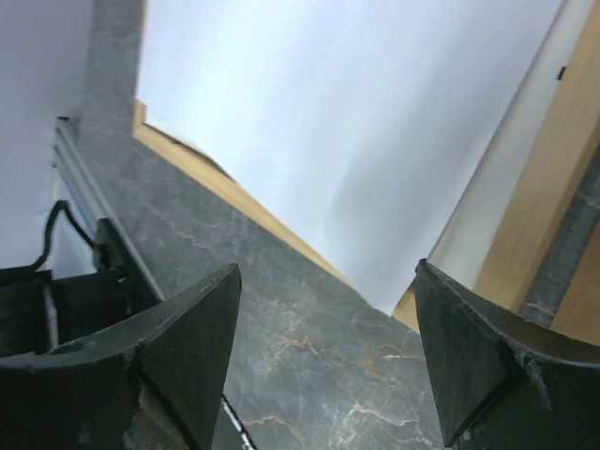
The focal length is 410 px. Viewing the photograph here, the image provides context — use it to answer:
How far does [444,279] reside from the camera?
117 millimetres

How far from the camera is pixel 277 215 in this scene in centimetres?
23.7

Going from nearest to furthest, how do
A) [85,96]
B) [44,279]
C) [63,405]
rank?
[63,405] < [44,279] < [85,96]

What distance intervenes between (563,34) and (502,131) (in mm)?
37

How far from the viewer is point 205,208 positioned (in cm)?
31.9

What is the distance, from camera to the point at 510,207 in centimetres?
14.2

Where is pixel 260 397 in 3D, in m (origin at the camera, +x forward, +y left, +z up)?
(0.287, 0.028, -0.122)

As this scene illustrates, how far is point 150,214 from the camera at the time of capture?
0.395 metres

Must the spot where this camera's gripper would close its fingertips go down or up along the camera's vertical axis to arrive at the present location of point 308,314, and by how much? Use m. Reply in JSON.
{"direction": "down", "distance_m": 0.036}

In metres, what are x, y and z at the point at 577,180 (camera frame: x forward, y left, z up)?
(0.129, -0.093, 0.015)

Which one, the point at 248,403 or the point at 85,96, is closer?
the point at 248,403

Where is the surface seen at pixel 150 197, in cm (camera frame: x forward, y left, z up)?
(39.1, 13.9, 2.6)

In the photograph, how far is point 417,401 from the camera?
0.622 feet

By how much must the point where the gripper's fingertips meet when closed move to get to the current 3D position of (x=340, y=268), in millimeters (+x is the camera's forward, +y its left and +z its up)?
(51, -10, -4)

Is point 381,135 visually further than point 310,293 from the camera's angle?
No

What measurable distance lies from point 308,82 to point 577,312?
0.166 metres

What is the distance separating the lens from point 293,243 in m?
0.225

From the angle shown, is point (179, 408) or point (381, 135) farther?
point (381, 135)

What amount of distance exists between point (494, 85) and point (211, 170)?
0.630ft

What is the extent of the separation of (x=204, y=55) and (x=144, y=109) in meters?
0.095

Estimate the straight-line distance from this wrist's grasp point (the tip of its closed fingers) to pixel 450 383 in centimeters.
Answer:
6.1

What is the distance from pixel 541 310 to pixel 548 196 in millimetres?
44

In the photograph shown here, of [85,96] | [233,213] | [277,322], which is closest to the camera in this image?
[277,322]

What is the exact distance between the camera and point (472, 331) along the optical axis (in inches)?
3.32

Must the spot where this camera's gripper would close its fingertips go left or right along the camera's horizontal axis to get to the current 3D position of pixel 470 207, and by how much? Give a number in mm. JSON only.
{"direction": "right", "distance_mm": 59}

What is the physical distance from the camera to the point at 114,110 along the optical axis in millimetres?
437

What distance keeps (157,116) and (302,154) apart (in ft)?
0.561
